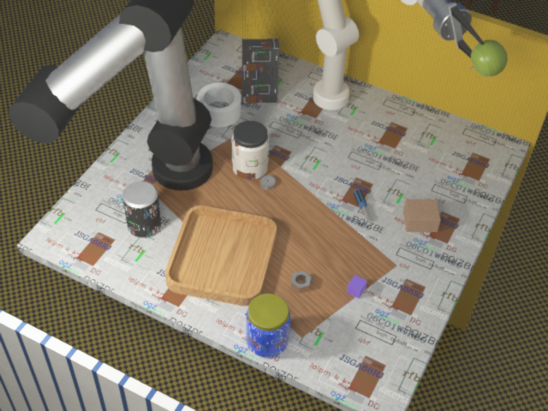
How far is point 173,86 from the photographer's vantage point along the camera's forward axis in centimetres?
173.5

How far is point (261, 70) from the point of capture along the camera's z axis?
2.050 meters

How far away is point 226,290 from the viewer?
1.754m

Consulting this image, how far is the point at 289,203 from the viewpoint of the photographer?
6.291ft

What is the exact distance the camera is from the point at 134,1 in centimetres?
158.9

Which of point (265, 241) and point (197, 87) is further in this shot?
point (197, 87)

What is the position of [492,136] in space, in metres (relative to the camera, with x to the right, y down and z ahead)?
(0.537, -0.169, 2.077)

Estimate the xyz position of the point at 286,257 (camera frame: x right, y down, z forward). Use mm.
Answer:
(27, 111, 1818)

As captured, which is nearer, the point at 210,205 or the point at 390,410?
the point at 390,410

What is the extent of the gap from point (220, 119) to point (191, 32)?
1.705 metres

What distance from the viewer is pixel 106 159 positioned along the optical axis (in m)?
1.989

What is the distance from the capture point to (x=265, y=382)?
257.1 centimetres

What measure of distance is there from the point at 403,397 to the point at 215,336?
1.265ft

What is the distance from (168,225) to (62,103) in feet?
1.218

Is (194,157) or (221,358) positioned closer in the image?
(194,157)

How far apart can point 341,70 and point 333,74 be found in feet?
0.069

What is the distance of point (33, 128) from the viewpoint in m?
1.667
